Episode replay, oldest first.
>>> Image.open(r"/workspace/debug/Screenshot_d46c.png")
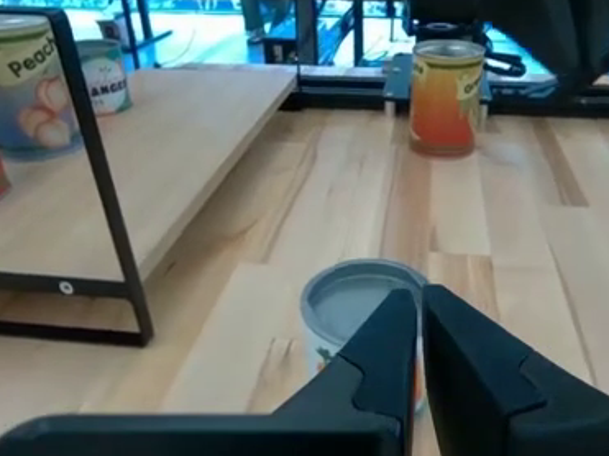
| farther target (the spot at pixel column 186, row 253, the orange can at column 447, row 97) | orange can at column 447, row 97 |
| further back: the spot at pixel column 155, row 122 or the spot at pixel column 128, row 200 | spot at pixel column 155, row 122 |
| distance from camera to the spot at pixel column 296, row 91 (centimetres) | 64.7 |
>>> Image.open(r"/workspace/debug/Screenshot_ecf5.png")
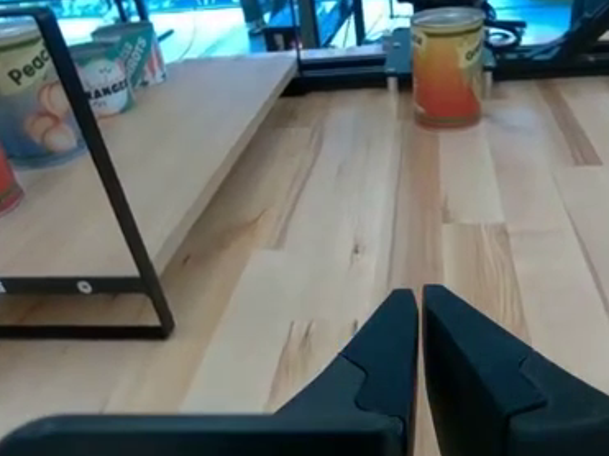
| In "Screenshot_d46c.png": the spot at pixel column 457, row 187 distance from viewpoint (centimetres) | 45.6 |
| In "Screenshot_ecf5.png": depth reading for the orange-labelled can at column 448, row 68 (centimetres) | 46.5 |
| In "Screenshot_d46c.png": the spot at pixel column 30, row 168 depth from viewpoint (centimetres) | 42.2 |
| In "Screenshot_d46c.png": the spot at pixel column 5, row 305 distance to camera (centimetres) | 35.4 |
